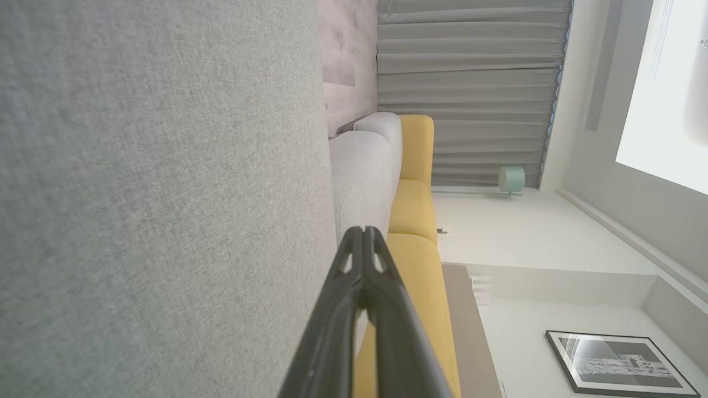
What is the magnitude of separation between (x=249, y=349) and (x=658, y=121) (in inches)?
117.02

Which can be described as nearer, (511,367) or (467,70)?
(511,367)

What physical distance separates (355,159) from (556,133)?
9.978ft

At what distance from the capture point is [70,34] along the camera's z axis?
92mm

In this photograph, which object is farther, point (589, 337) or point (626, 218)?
point (626, 218)

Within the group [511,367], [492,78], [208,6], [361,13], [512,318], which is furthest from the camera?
[492,78]

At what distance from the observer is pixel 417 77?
3.289 m

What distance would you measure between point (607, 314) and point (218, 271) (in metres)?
2.390

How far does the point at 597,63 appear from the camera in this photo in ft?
8.939

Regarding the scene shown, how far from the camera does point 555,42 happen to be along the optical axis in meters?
2.873

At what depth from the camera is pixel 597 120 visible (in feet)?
8.738

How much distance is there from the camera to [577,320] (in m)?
1.657

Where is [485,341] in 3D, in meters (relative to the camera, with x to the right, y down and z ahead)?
(0.620, 0.674, 1.293)

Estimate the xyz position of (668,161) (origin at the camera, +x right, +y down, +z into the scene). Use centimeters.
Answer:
(219.1, -26.4, 186.2)

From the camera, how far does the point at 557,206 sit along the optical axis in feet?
9.469

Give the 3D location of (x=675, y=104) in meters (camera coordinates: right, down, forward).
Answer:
(2.199, -0.656, 1.828)

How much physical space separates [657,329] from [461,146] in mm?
2408

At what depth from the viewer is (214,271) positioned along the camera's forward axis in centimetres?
15.5

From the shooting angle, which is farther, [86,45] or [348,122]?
[348,122]

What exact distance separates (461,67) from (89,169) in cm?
360.6

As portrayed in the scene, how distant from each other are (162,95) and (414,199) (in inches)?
87.57

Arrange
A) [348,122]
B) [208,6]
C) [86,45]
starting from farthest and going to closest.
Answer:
[348,122] → [208,6] → [86,45]

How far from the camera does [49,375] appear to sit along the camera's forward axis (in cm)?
8.6
